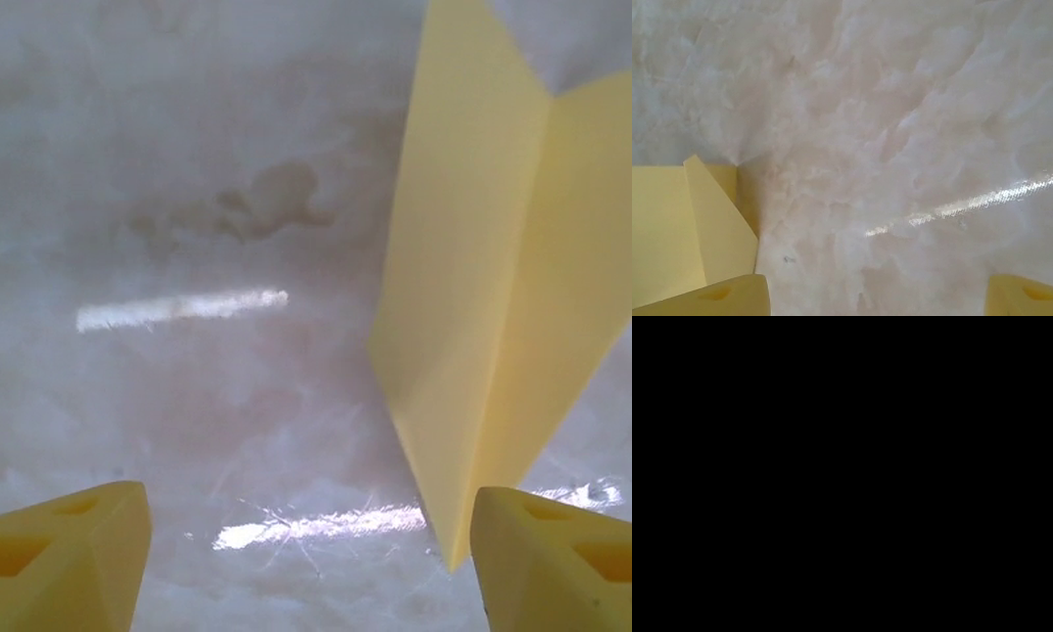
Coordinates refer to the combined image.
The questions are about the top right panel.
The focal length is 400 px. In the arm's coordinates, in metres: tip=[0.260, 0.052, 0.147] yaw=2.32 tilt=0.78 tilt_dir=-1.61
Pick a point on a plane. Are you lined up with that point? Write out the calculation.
Plane: at (666, 230)
Where the gripper would land if lowered straight down: (1029, 223)
Error right in the picture ~ -0.239 m
Error up in the picture ~ -0.015 m
Picture right, in the arm's axes = (cos(yaw), sin(yaw)) = (cos(2.32), sin(2.32)) = (-0.681, 0.732)
Picture up, in the arm's axes = (-sin(yaw), cos(yaw)) = (-0.732, -0.681)
Move = error right * picture right + error up * picture up = -0.239 * (-0.681, 0.732) + (-0.015) * (-0.732, -0.681) = (0.174, -0.165) m
Goal = tip + move = (0.260, 0.052) + (0.174, -0.165) = (0.434, -0.113) m
Length of the move = sqrt(0.174**2 + (-0.165)**2) = 0.240 m
Lined up (within 0.02 m)? 0.240 >= 0.02, so no
